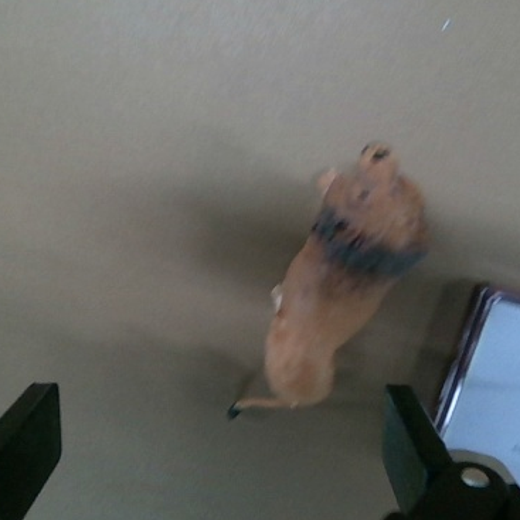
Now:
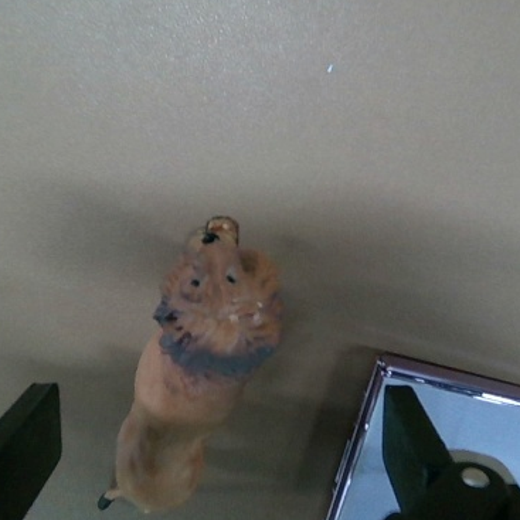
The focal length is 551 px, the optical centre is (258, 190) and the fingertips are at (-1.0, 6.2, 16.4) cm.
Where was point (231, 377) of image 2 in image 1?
[390, 276]
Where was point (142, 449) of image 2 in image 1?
[295, 349]
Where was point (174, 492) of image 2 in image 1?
[321, 387]
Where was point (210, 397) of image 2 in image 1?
[366, 296]
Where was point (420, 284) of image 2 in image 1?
out of view
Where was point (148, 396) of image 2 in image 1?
[301, 302]
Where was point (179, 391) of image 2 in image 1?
[335, 294]
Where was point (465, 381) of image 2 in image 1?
out of view
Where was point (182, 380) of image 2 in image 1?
[340, 283]
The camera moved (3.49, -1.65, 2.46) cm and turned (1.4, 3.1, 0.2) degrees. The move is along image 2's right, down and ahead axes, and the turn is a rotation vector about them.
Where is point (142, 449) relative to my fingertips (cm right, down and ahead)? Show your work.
Same point in image 1: (295, 349)
Lens distortion: small
With the camera's turn undone = (295, 349) rotated by (-1.4, -3.1, -0.2) degrees = (266, 363)
Parallax in x = 266 - 142 = 124 px
Pixels from centre = 266 - 258 = 8 px
Depth = (focal length * move right - pixels from centre * move ahead) / parallax = (551 * 3.49 - 8 * 2.46) / 124 = (1922.99 - 19.68) / 124 = 1903.31 / 124 = 15.3 cm
Right of the camera = (x - centre x) * depth / focal length = (142 - 258) * 15.3 / 551 = -3.2 cm
Down from the camera = (y - centre y) * depth / focal length = (449 - 190) * 15.3 / 551 = 7.2 cm
Offset = (right, down, depth) - fingertips = (-3.2, 7.2, 15.3) - (-1.0, 6.2, 16.4) = (-2.2, 1.0, -1.1) cm
Between the fingers? maybe
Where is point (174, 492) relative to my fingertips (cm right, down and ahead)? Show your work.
Same point in image 1: (321, 387)
Lens distortion: small
With the camera's turn undone = (321, 387) rotated by (-1.4, -3.1, -0.2) degrees = (292, 401)
Parallax in x = 292 - 174 = 118 px
Pixels from centre = 292 - 258 = 34 px
Depth = (focal length * move right - pixels from centre * move ahead) / parallax = (551 * 3.49 - 34 * 2.46) / 118 = (1922.99 - 83.64) / 118 = 1839.35 / 118 = 15.6 cm
Right of the camera = (x - centre x) * depth / focal length = (174 - 258) * 15.6 / 551 = -2.4 cm
Down from the camera = (y - centre y) * depth / focal length = (492 - 190) * 15.6 / 551 = 8.6 cm
Offset = (right, down, depth) - fingertips = (-2.4, 8.6, 15.6) - (-1.0, 6.2, 16.4) = (-1.4, 2.4, -0.8) cm
Between the fingers? no
